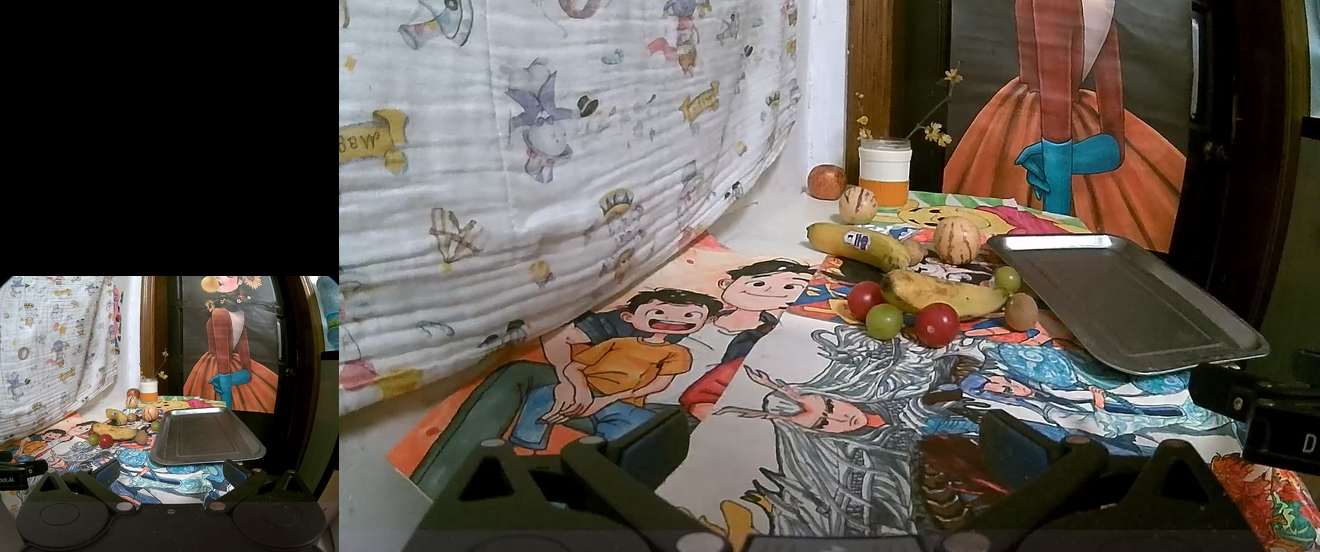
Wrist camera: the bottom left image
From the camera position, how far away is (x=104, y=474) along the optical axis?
0.322 feet

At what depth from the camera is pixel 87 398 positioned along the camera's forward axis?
1.681ft

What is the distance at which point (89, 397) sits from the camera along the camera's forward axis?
0.518 m

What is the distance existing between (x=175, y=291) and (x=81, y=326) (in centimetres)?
71.8

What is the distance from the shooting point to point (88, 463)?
0.241 m

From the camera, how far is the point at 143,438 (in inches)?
12.68

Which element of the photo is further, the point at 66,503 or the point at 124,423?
the point at 124,423

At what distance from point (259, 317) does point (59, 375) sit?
104.5 centimetres

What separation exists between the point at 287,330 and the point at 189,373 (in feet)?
2.366

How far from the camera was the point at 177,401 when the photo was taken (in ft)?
2.301

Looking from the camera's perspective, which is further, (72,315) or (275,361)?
(275,361)

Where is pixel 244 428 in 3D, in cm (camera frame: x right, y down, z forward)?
(17.1, 1.4, 34.2)

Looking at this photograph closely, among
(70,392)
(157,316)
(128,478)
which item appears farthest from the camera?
(157,316)

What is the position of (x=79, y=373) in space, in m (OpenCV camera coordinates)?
(-0.307, -0.165, 0.451)

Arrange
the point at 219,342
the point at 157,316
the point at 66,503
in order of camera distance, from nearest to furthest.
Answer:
1. the point at 66,503
2. the point at 157,316
3. the point at 219,342

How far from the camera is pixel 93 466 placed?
0.752 ft

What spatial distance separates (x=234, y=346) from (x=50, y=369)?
2.955 ft

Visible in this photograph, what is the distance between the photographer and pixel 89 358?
502mm

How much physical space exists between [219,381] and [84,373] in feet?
2.389

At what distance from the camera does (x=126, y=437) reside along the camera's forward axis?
0.333m

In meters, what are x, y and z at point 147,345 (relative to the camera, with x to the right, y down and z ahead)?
(-0.120, -0.390, 0.727)

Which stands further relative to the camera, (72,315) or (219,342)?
(219,342)

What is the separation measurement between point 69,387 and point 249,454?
1.709ft
